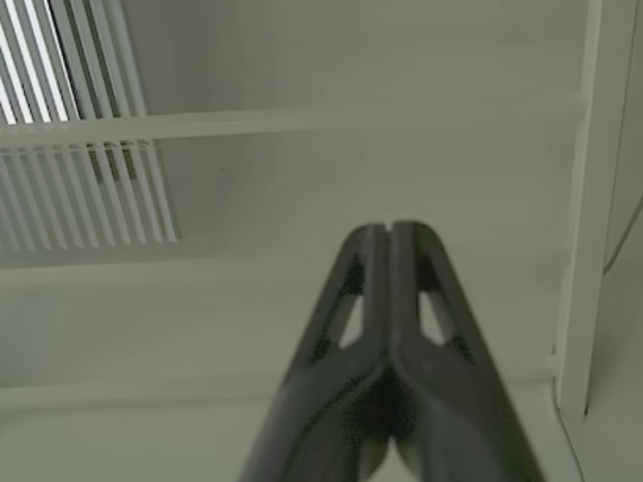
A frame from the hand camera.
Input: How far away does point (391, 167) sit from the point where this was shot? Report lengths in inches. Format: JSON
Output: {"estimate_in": 42.4}
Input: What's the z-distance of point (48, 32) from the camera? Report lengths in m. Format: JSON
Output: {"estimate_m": 0.923}
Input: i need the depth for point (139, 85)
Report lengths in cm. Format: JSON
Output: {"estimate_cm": 95.9}
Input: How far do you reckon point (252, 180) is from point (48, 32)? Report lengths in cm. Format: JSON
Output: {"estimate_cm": 33.1}
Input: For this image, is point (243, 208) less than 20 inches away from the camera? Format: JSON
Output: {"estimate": false}
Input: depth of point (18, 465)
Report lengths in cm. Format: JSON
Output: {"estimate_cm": 110.4}
